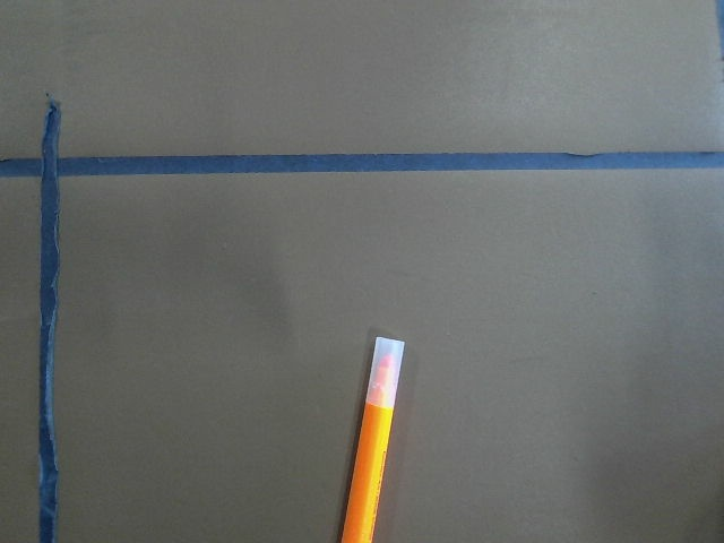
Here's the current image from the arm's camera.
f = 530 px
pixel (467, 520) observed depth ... 11 inches
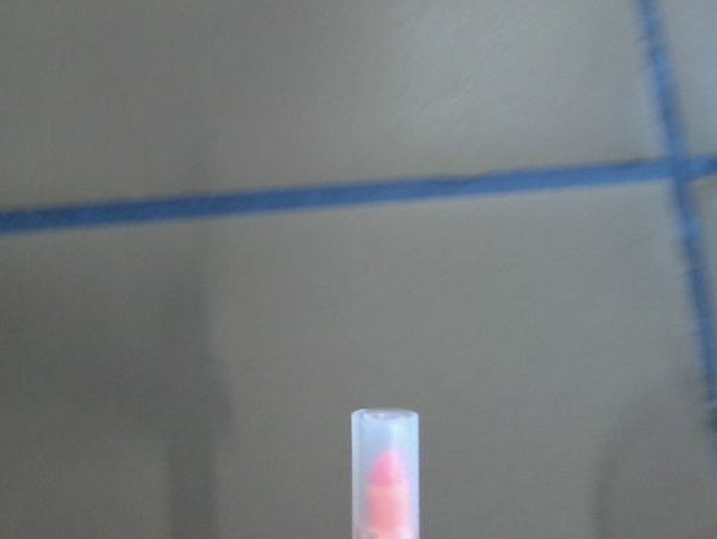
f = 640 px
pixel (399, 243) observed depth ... 10 inches
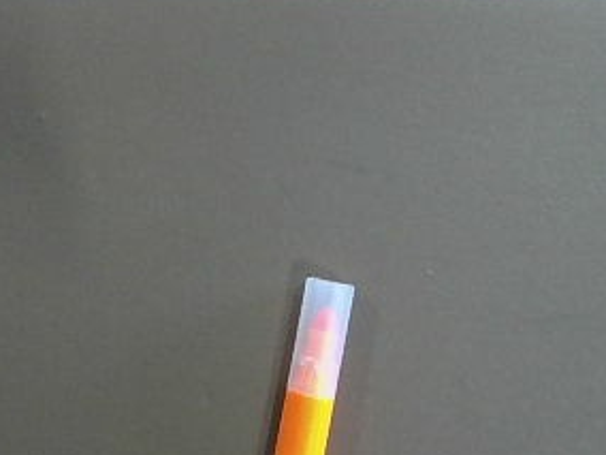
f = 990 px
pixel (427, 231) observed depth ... 13 inches
